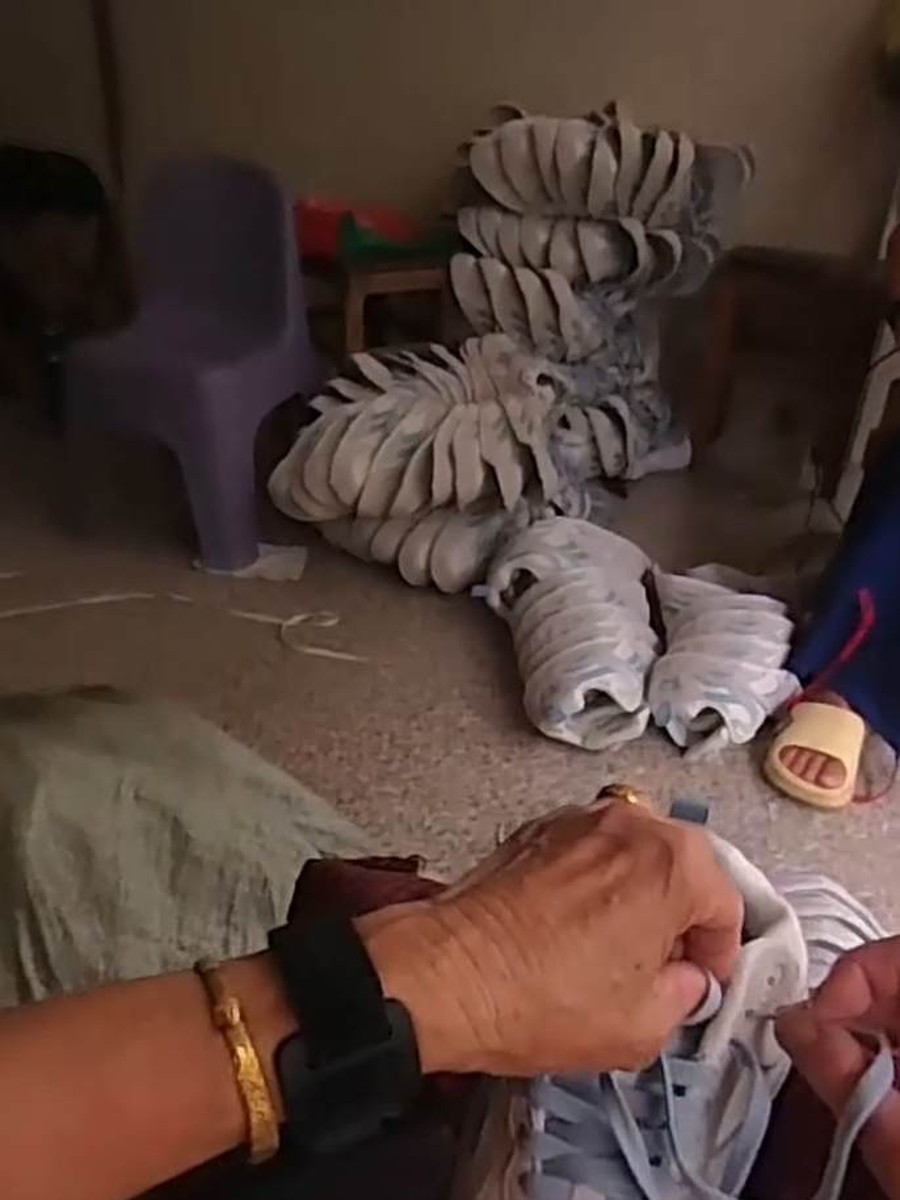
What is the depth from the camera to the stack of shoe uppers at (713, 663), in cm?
131.3
